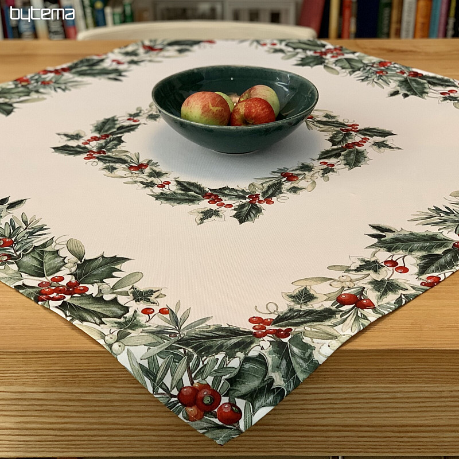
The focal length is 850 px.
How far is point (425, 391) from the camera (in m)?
0.93
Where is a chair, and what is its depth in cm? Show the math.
Position in the image: (199, 31)
Edge pixels: (78, 34), (314, 31)
Size in pixels = sqrt((314 - 78)^2 + (34 - 31)^2) = 236 px
Real size ≈ 52.2 cm
Distance from the camera = focal length * real size / size in pixels = 850 * 52.2 / 236 = 188.0 cm
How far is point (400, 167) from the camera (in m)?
1.15
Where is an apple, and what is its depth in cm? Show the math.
Position in the image: (206, 109)
Edge pixels: (182, 105), (230, 112)
Size in pixels = sqrt((230 - 182)^2 + (112 - 105)^2) = 49 px
Real size ≈ 6.7 cm
Distance from the camera = focal length * real size / size in pixels = 850 * 6.7 / 49 = 116.2 cm
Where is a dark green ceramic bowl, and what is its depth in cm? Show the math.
Position in the image: (237, 84)
Edge pixels: (155, 104), (315, 105)
Size in pixels = sqrt((315 - 155)^2 + (105 - 104)^2) = 160 px
Real size ≈ 23.6 cm
Distance from the camera = focal length * real size / size in pixels = 850 * 23.6 / 160 = 125.4 cm
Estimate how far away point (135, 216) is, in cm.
105.8
